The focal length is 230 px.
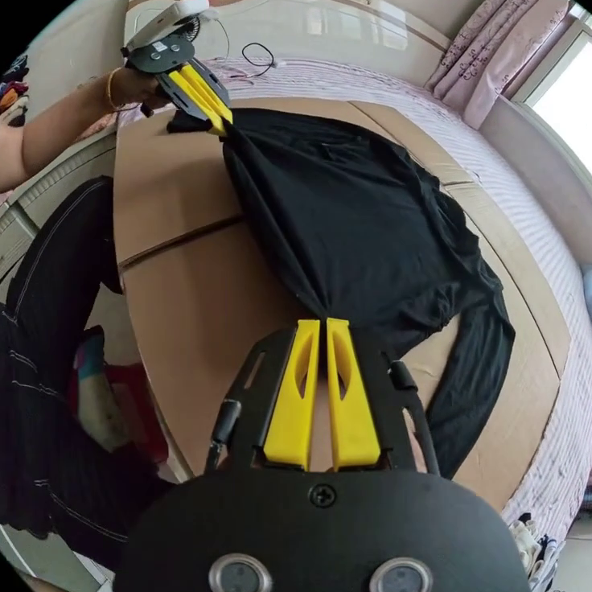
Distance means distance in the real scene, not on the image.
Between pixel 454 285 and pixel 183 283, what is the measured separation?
0.471 m

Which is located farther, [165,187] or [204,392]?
[165,187]

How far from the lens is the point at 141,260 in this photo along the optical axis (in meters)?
0.318

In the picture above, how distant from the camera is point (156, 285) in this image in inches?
11.92

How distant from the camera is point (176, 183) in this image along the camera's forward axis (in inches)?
15.13

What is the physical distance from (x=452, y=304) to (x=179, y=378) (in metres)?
0.454

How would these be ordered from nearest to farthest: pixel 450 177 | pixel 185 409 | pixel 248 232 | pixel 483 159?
pixel 185 409 → pixel 248 232 → pixel 450 177 → pixel 483 159

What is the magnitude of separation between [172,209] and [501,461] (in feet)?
2.545

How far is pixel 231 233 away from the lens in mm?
354

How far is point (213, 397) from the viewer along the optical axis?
250mm

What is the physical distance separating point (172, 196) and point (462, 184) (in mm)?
870

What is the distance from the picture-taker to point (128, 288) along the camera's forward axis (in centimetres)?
29.7

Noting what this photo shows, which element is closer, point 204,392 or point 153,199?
point 204,392

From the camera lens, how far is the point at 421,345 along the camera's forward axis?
319mm

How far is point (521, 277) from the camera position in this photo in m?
0.473

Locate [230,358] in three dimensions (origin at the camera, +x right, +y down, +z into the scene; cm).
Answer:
(-8.4, 7.7, 27.3)

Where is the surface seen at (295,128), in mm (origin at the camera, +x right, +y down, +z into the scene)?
(-13, -437, 506)

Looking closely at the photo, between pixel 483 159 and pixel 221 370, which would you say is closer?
pixel 221 370

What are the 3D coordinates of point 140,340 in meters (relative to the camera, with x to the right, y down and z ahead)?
(-0.216, 0.055, 0.268)

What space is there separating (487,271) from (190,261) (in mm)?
623

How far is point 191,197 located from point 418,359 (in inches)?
18.73

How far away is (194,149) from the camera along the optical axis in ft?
1.427

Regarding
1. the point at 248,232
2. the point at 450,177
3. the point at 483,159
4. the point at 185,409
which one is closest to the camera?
the point at 185,409
